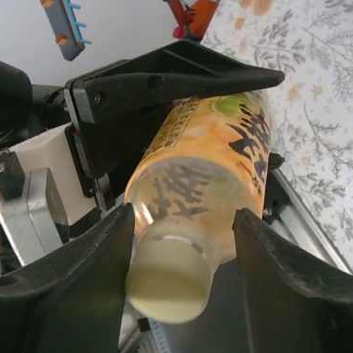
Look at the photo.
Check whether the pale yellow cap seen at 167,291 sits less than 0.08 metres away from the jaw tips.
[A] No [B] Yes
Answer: B
